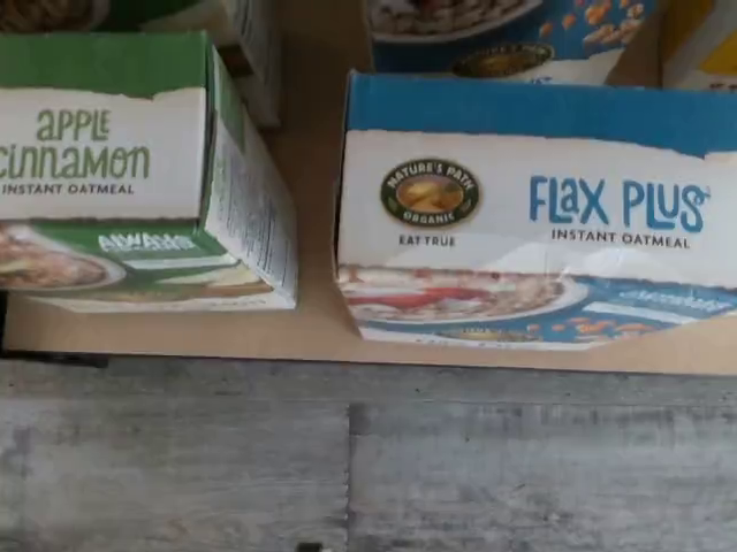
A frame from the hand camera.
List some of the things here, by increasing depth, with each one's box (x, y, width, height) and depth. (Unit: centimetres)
- blue oatmeal box: [337, 75, 400, 275], 20.3 cm
- green oatmeal box: [0, 32, 297, 281], 21.1 cm
- blue oatmeal box: [365, 0, 293, 84], 32.9 cm

